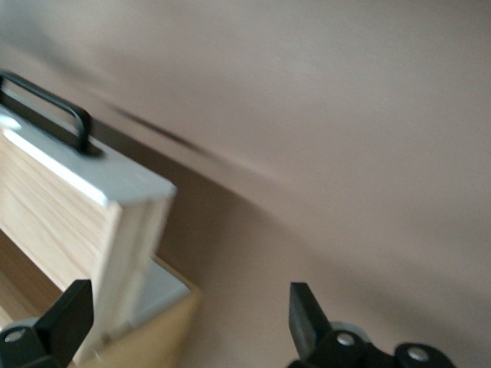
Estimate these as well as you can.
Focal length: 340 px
Prompt: The handle at (x=84, y=122) is the target. How far do I shift sideways and vertically to align?
Response: 115 millimetres left and 83 millimetres up

Prompt: The handle at (x=84, y=122) — how far ahead of the fingertips along the approach axis?
Response: Approx. 172 millimetres

